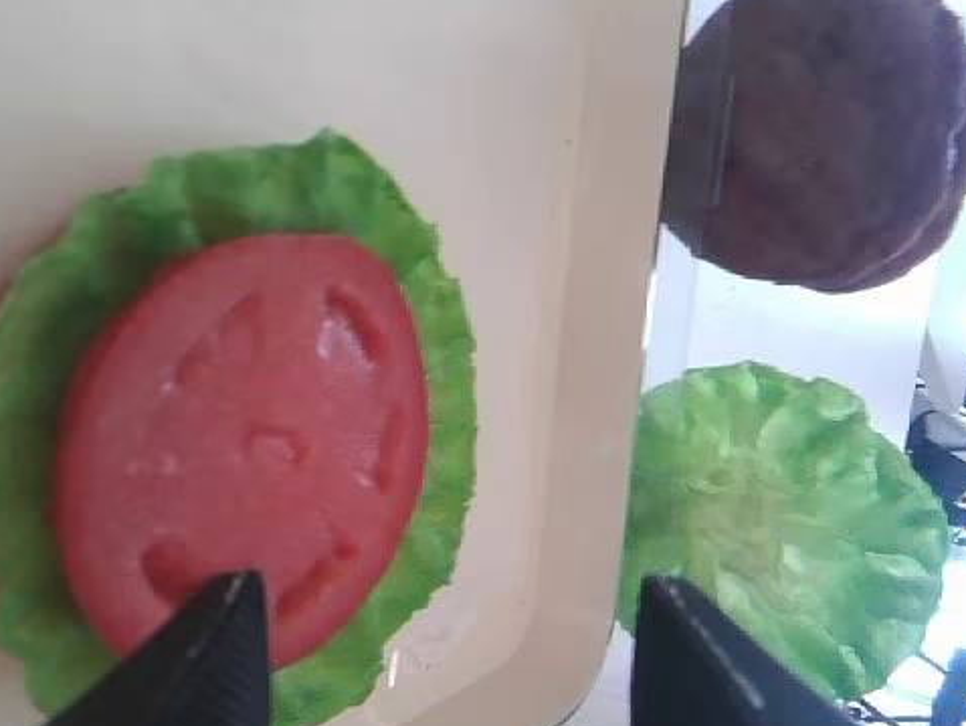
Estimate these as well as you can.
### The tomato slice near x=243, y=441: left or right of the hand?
Left

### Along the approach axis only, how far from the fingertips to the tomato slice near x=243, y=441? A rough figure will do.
5 cm

